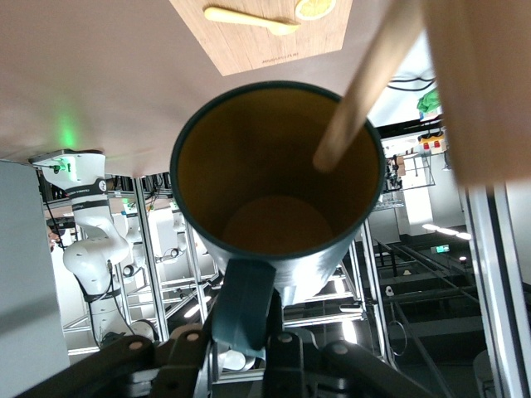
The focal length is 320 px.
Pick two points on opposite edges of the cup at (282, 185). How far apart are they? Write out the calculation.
Actual size ≈ 8.1 cm
Edges: (184, 126), (357, 230)
Size in the image = √((357 - 184)² + (230 - 126)²) = 202 px
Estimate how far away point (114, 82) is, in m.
0.604
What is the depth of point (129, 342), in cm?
11.1
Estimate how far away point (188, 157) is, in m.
0.139
